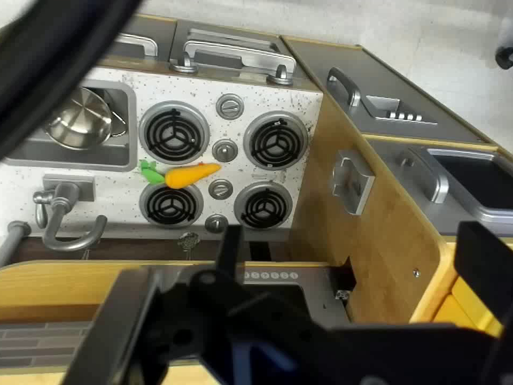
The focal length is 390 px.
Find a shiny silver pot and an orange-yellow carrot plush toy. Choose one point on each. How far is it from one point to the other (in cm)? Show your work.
Shiny silver pot: pixel (80, 120), depth ≈ 73.6 cm
Orange-yellow carrot plush toy: pixel (192, 175), depth ≈ 79.7 cm
Gap across the image ≈ 21.9 cm
Depth gap = 79.7 − 73.6 = 6.1 cm
Distance = √(gap across the image² + depth gap²) = √(21.9² + 6.1²) = 22.7 cm
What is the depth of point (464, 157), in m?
0.578
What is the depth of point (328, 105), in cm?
72.6
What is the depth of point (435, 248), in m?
0.405
